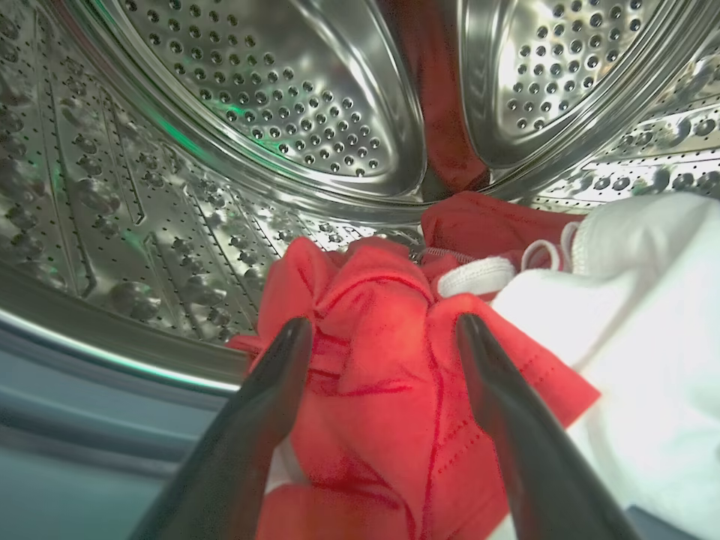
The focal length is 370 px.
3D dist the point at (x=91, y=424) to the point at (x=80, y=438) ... 0.5 cm
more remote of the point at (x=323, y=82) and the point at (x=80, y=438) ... The point at (x=323, y=82)
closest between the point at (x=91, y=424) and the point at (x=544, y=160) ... The point at (x=91, y=424)
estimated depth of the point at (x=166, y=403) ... 12.6 cm
